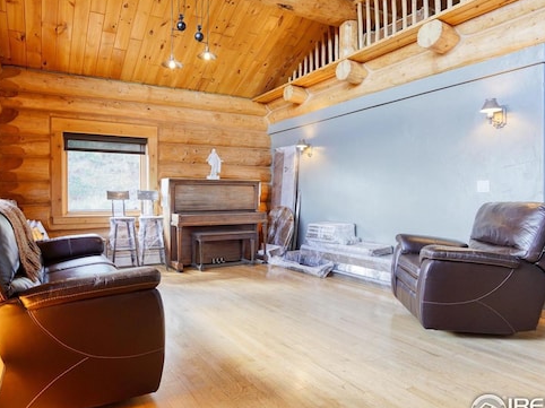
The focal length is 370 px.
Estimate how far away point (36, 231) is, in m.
4.19
